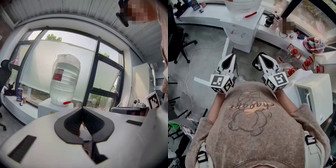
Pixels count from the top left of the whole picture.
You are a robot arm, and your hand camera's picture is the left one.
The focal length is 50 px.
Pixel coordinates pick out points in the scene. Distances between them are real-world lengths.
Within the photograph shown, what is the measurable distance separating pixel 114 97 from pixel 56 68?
1.333m

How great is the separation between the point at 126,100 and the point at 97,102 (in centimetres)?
70.1

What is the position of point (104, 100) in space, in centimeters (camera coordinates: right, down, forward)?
(52.8, 40.9, 119.6)

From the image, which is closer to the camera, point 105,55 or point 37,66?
point 37,66

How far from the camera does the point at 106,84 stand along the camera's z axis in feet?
3.842

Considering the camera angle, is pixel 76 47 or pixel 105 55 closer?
pixel 76 47

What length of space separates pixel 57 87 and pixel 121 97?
1.454 metres

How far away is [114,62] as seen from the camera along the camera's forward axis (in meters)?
1.163

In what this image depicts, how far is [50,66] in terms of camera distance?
2.860 ft

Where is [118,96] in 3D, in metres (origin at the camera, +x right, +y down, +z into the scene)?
(0.902, 0.333, 1.145)

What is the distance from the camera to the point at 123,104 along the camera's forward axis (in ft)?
3.246

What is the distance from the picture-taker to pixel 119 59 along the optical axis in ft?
4.392

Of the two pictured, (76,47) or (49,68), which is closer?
(49,68)

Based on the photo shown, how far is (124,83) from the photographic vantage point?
1.135 m

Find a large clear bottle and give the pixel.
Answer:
(64,79)

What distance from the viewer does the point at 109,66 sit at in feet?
3.929

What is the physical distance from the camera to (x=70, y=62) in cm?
39.3

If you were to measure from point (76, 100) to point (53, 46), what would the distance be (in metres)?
1.355
